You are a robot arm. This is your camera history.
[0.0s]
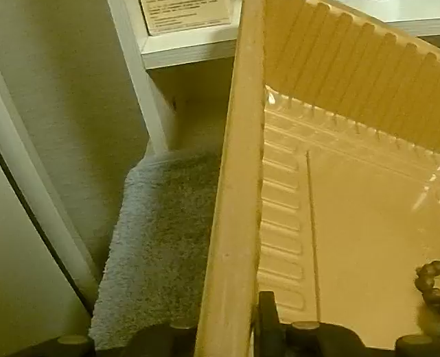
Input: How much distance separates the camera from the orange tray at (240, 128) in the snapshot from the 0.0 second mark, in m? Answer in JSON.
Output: {"estimate_m": 0.164}
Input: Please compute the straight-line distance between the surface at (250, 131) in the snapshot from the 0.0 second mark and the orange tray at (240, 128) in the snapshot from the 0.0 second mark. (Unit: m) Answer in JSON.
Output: {"estimate_m": 0.003}
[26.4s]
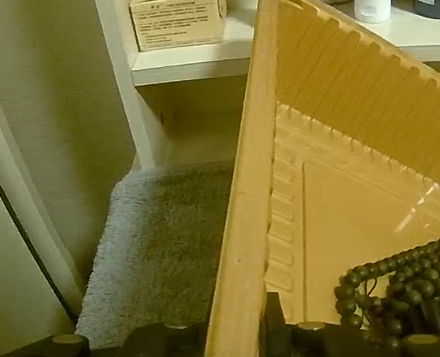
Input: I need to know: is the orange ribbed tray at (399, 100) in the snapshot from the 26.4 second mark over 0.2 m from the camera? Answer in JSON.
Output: {"estimate": true}
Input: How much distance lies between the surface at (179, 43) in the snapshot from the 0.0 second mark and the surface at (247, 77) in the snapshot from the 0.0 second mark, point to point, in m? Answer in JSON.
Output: {"estimate_m": 0.169}
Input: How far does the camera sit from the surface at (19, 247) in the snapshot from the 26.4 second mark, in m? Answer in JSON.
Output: {"estimate_m": 0.505}
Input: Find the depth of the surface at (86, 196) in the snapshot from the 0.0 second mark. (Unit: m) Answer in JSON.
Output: {"estimate_m": 0.555}
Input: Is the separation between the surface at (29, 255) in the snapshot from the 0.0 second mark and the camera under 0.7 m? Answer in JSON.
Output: {"estimate": true}
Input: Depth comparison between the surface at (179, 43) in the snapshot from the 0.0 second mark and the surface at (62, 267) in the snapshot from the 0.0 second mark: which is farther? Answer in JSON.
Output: {"estimate": "surface at (62, 267) in the snapshot from the 0.0 second mark"}
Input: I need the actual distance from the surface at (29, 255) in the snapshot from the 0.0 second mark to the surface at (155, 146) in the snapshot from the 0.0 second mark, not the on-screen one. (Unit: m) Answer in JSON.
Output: {"estimate_m": 0.203}
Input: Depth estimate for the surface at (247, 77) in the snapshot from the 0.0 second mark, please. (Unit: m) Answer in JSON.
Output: {"estimate_m": 0.187}
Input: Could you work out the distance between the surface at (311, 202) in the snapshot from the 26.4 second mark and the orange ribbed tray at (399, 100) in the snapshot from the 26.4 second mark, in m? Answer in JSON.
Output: {"estimate_m": 0.102}
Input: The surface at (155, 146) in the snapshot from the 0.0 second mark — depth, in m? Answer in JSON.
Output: {"estimate_m": 0.394}
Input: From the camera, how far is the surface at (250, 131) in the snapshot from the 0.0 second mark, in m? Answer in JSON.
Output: {"estimate_m": 0.163}
